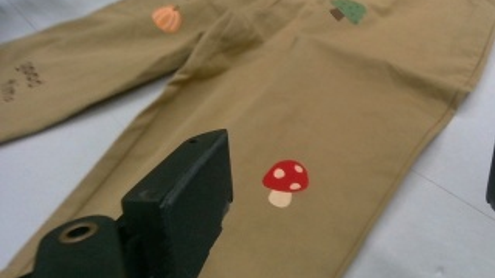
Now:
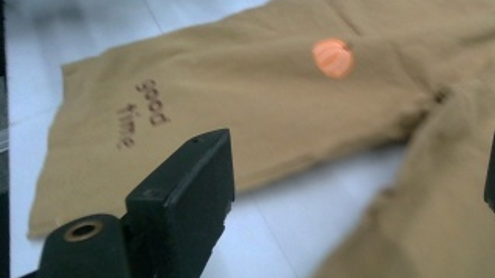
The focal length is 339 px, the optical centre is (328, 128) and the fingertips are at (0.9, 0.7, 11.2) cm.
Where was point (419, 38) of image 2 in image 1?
out of view
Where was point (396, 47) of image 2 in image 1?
[209, 1]
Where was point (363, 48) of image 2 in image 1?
[187, 7]
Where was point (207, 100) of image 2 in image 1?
[74, 64]
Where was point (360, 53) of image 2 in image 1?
[185, 11]
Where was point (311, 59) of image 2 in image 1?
[151, 22]
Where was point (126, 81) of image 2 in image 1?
[7, 66]
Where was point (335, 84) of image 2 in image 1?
[172, 36]
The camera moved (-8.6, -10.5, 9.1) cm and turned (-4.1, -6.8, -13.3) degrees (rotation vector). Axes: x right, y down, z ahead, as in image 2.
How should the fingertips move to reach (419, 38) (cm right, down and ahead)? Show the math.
In image 1: out of view, so can't triangulate
Depth ≈ 22.8 cm
Right of the camera = (x − centre x) × depth ÷ focal length = (419 − 328) × 22.8 ÷ 339 = 6.1 cm
Down from the camera = (y − centre y) × depth ÷ focal length = (38 − 128) × 22.8 ÷ 339 = -6.1 cm
Offset = (right, down, depth) − fingertips = (6.1, -6.1, 22.8) − (0.9, 0.7, 11.2) = (5.2, -6.8, 11.6) cm
Between the fingers? no
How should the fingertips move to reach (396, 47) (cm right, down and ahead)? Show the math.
In image 1: (209, 1)
Lens distortion: small
Without the rotation = (209, 1) rotated by (4.1, 6.8, 13.3) degrees = (284, -43)
Shift in x = 284 − 396 = -112 px
Pixels from centre = 284 − 328 = -44 px
Depth = (focal length × move right − pixels from centre × move ahead) ÷ shift = (339 × (-8.6) − (-44) × 9.1) ÷ (-112) = (-2915.4 − (-400.4)) ÷ (-112) = -2515 ÷ (-112) = 22.5 cm
Right of the camera = (x − centre x) × depth ÷ focal length = (396 − 328) × 22.5 ÷ 339 = 4.5 cm
Down from the camera = (y − centre y) × depth ÷ focal length = (47 − 128) × 22.5 ÷ 339 = -5.4 cm
Offset = (right, down, depth) − fingertips = (4.5, -5.4, 22.5) − (0.9, 0.7, 11.2) = (3.6, -6.1, 11.3) cm
Between the fingers? no
